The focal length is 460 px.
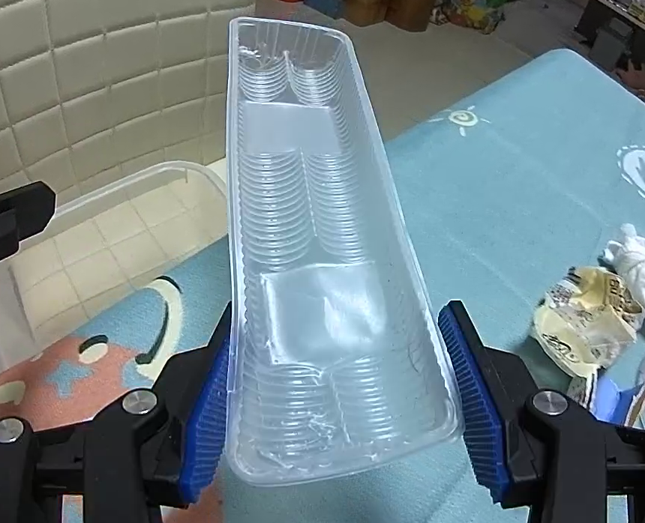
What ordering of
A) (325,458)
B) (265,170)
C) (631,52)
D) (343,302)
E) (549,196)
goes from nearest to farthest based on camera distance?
1. (325,458)
2. (343,302)
3. (265,170)
4. (549,196)
5. (631,52)

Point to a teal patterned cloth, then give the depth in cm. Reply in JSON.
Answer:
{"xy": [534, 189], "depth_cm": 28.8}

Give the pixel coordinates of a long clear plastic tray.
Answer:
[324,242]

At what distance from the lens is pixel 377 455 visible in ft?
0.354

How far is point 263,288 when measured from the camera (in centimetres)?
13.8

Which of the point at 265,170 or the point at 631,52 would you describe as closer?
the point at 265,170

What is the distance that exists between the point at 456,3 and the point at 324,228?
253.1 cm

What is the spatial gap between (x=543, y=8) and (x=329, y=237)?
3688mm

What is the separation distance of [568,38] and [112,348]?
3351 mm

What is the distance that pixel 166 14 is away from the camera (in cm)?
44.0

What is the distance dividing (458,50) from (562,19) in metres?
1.571

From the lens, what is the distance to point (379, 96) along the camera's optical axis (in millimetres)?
1662

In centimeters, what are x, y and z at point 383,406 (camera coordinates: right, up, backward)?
(1.5, -3.8, -11.4)

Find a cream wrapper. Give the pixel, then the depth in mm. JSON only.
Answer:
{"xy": [586, 324], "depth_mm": 182}

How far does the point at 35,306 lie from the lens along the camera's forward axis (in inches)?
18.55

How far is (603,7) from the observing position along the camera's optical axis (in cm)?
231.5

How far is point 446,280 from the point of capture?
230mm

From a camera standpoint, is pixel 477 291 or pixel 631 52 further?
pixel 631 52

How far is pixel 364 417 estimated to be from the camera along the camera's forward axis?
0.113 m

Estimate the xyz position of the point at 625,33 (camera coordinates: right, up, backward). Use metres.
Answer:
(1.940, 1.402, -2.214)
